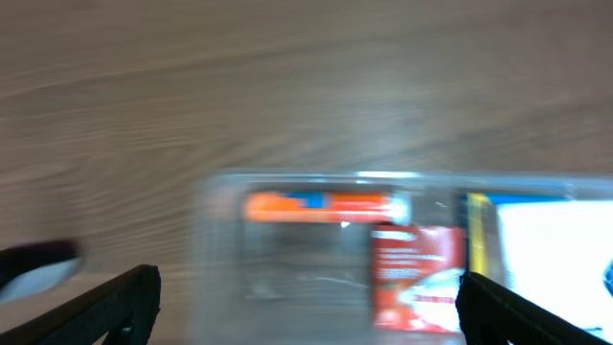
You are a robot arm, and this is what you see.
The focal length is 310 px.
Question: So how far away from us is the surface at (438,285) in this picture? A rough figure will do.
Answer: about 256 mm

Question: Based on this photo, what's the distance between the surface at (588,232) and the surface at (537,202)? A rough figure will do.
Answer: about 35 mm

Question: What depth does the camera see the surface at (167,36) at? A rough figure will do.
Answer: about 336 mm

Question: What depth does the camera see the surface at (558,34) at? A rough figure will do.
Answer: about 295 mm

Question: How far from the camera would you say the surface at (84,168) is? A rough figure will do.
Answer: about 333 mm

